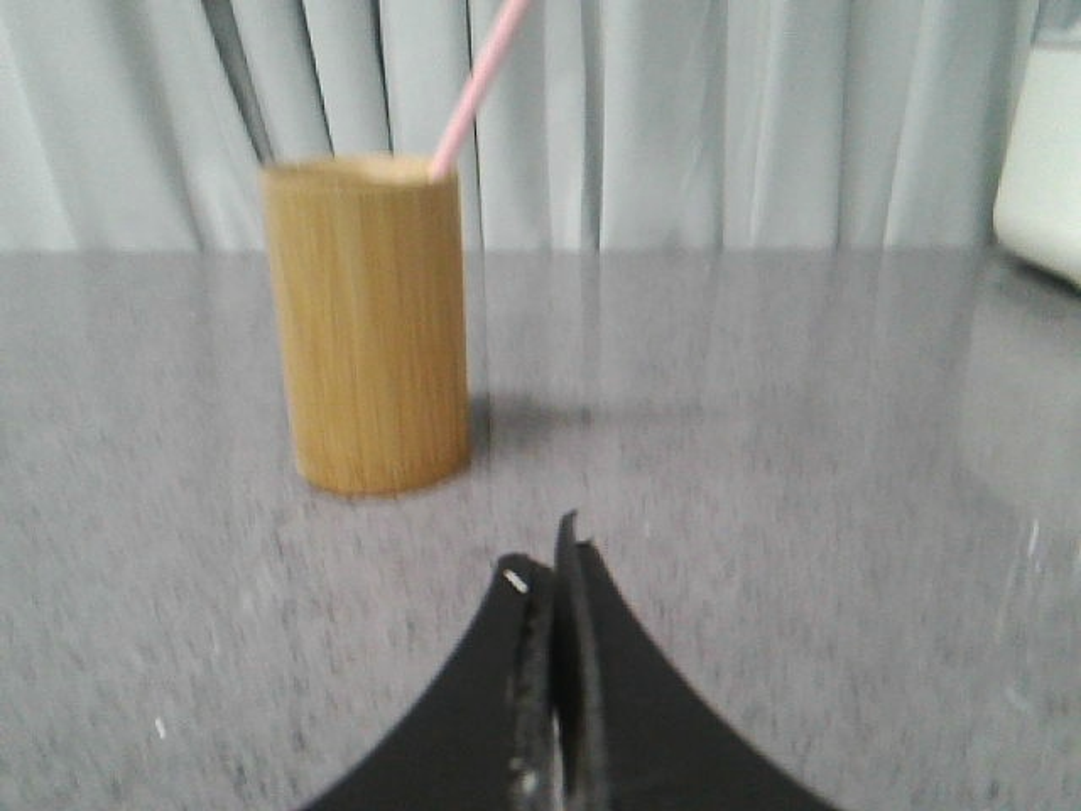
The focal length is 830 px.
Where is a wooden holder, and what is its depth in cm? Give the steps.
Pixel: (362, 232)
Edge pixels: (281, 333), (464, 316)
Apparent size = sqrt((464 - 281)**2 + (333 - 316)**2) = 184 px
True size ~ 7.6 cm
Distance = focal length * true size / apparent size = 830 * 7.6 / 184 = 34.3 cm
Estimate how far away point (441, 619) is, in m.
0.285
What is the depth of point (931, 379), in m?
0.473
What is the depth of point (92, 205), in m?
0.771
